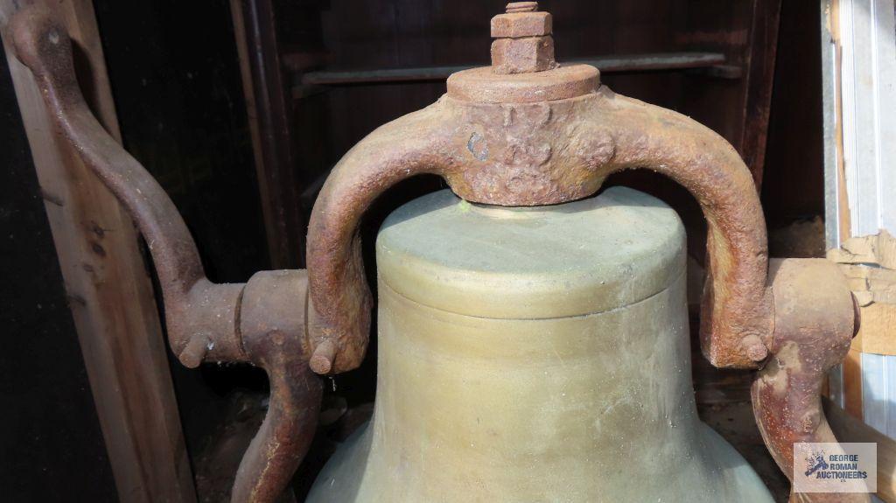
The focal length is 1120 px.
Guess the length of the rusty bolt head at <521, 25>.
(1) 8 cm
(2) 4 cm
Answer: 2
